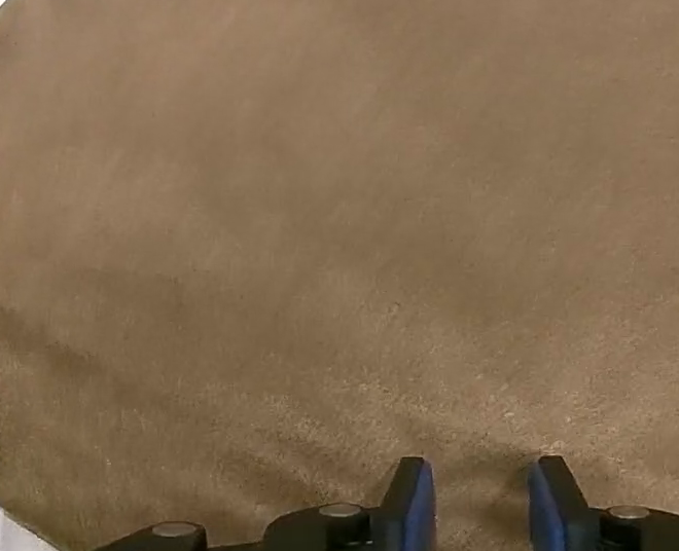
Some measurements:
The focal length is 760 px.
The image puts the point at 204,334 at a depth of 21.0 centimeters.
The 3D distance between the point at 283,66 and the point at 204,334 comes to 11.4 centimeters.
Weighing the point at 677,122 against the point at 283,66 for camera distance, the nearer is the point at 677,122.
Looking through the camera, the point at 371,374 is about 19.0 centimeters away.
The image puts the point at 468,489 at a depth of 16.6 centimeters.
The actual distance between the point at 371,374 and the point at 677,122 is close to 12.5 centimeters.
The image puts the point at 154,396 at a depth of 20.1 centimeters.
The camera is separated from the point at 442,371 by 18.6 centimeters.
